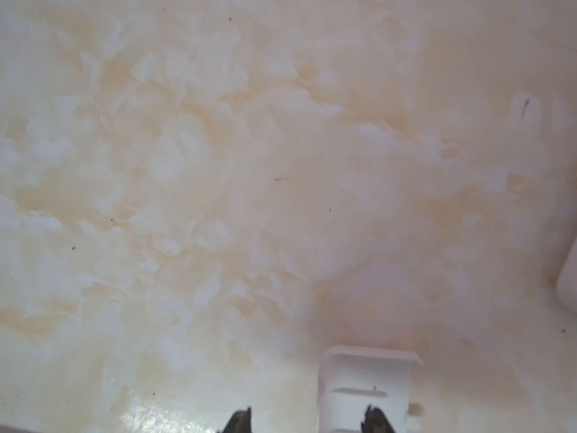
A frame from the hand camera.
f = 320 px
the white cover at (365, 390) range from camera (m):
0.125
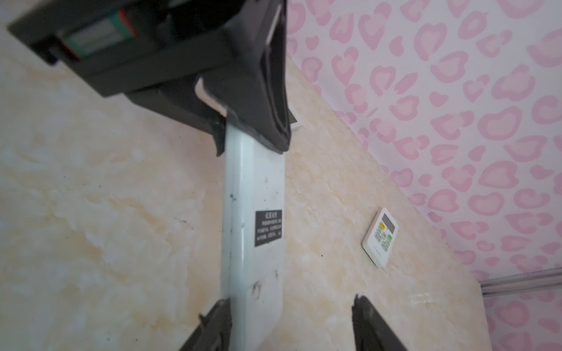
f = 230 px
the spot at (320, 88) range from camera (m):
0.624
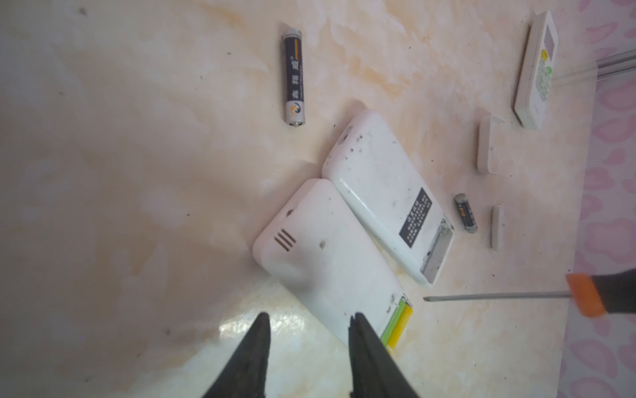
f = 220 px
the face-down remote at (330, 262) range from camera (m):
0.116
